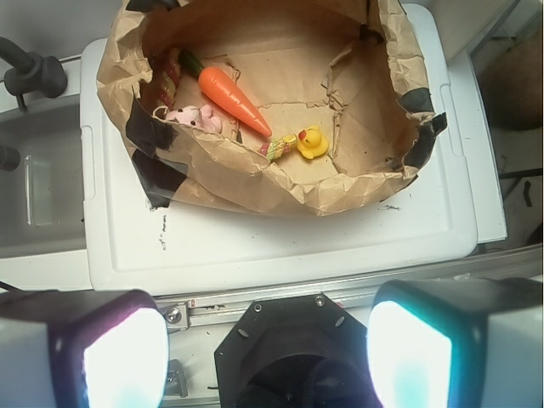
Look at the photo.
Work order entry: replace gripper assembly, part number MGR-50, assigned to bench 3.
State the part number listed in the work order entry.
MGR-50

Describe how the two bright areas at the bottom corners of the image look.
Overexposed, with glowing white, pink and cyan tints

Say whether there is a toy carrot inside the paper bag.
Yes, an orange toy carrot is in the bag.

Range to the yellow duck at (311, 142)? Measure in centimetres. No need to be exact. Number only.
28

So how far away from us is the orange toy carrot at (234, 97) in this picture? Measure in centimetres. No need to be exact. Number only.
28

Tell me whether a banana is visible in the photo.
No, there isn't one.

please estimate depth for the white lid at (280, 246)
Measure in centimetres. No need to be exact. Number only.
29

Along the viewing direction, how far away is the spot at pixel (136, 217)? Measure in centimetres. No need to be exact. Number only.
29

